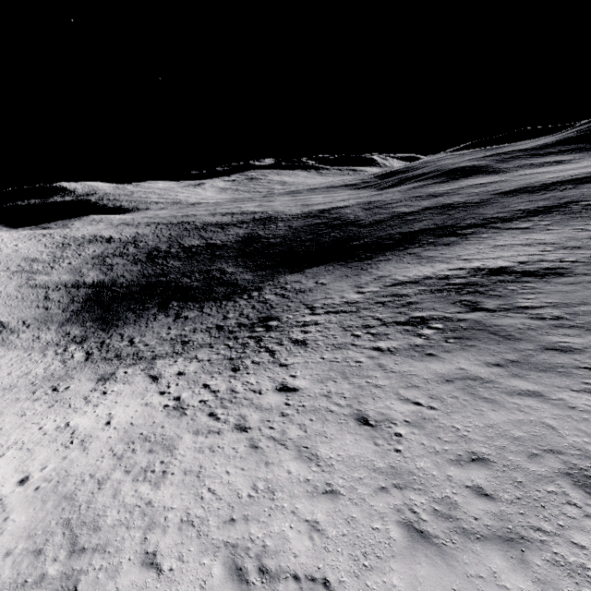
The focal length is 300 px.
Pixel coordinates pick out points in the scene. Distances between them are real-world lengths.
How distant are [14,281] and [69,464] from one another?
59.7 meters

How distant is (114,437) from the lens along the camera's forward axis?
46.2 ft

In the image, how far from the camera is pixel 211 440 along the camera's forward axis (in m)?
11.9

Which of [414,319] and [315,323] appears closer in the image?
[414,319]

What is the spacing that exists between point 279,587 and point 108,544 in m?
5.11

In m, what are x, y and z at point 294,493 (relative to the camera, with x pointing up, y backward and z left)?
(-5.62, -8.38, 0.04)

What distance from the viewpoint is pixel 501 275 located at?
854 inches

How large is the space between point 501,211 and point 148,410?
154ft

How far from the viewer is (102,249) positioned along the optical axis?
2790 inches

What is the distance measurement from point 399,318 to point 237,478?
46.6 ft

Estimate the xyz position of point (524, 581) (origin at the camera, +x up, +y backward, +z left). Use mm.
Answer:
(-5210, -5387, -4183)

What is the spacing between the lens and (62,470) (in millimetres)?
12039

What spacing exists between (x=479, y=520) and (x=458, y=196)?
62256mm

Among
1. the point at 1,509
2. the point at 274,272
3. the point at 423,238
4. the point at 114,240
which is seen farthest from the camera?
the point at 114,240

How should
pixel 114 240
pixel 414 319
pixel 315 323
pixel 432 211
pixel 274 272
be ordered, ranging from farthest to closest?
pixel 114 240 → pixel 432 211 → pixel 274 272 → pixel 315 323 → pixel 414 319

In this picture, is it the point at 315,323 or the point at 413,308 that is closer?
the point at 413,308

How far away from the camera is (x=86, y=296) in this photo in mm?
50750

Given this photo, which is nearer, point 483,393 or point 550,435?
point 550,435

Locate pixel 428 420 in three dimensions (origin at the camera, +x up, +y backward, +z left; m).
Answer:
(-4.26, -10.05, -4.54)

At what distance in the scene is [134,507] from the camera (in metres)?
9.14

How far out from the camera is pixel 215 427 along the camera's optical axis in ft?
42.2

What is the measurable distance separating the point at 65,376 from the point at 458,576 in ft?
107

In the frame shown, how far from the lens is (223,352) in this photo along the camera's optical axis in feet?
76.1
